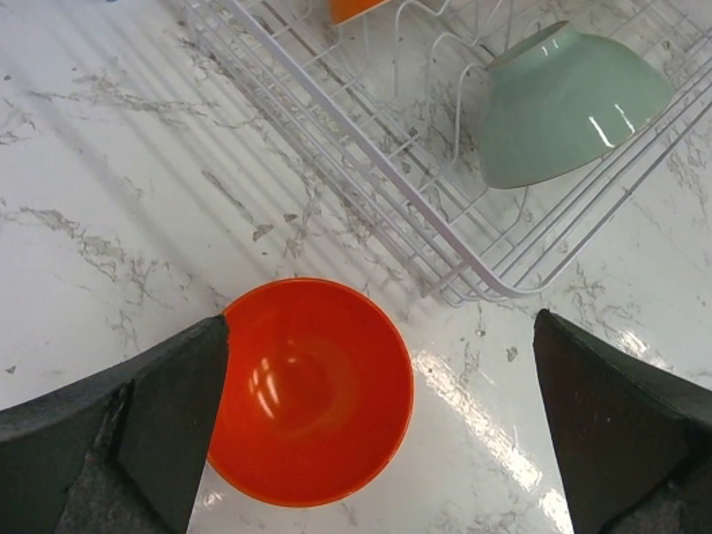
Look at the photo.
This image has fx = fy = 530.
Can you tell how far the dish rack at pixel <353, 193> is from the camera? roughly 36.7 centimeters
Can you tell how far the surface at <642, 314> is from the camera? roughly 37.6 centimeters
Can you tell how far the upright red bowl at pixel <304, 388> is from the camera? roughly 29.8 centimeters
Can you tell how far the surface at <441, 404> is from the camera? roughly 33.2 centimeters
